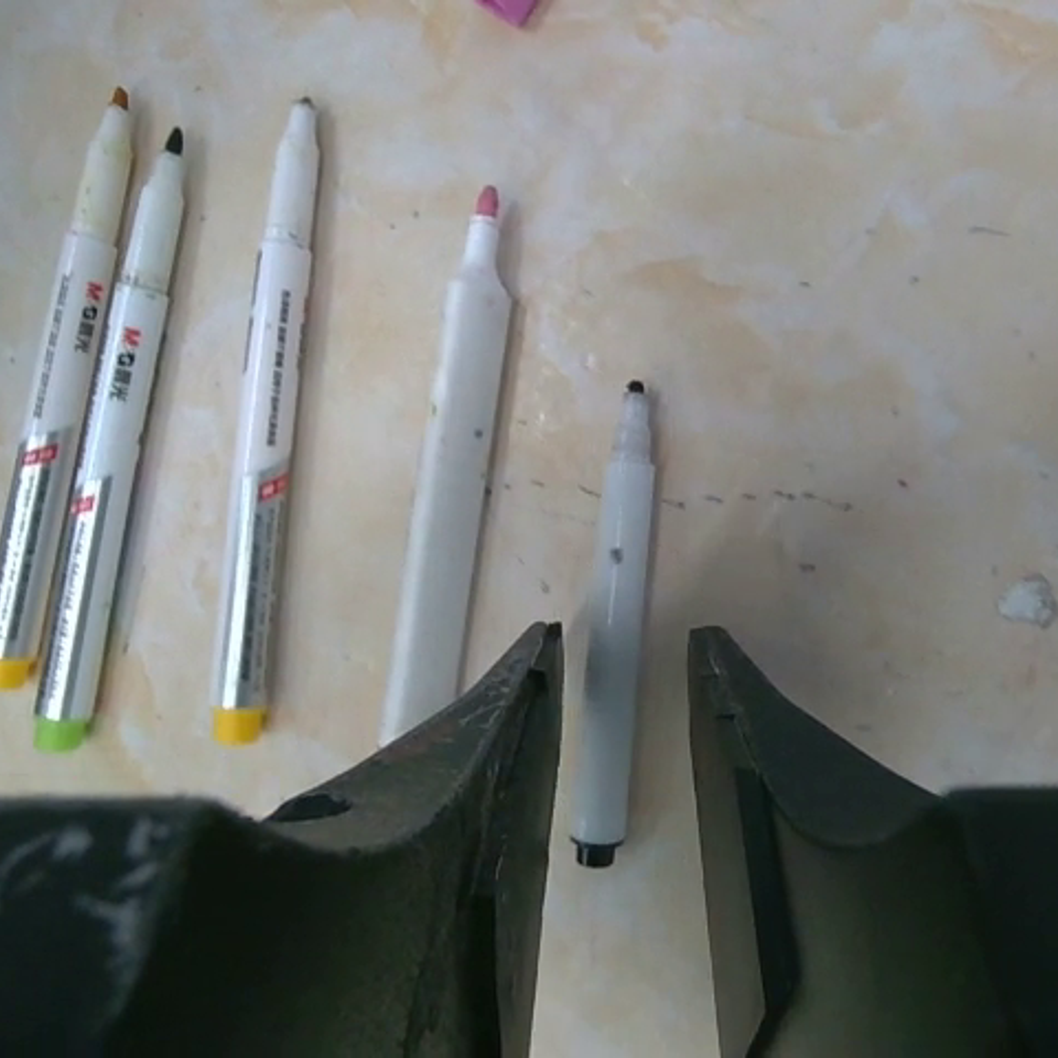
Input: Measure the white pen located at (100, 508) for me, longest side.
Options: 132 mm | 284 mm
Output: 132 mm
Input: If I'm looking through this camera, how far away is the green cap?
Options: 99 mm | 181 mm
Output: 181 mm
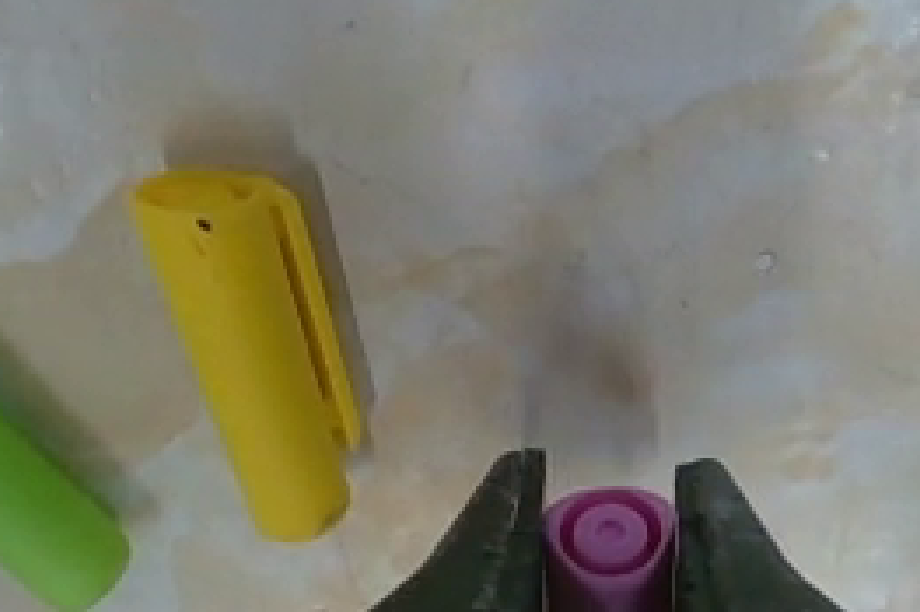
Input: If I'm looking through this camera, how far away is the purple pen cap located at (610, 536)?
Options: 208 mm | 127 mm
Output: 127 mm
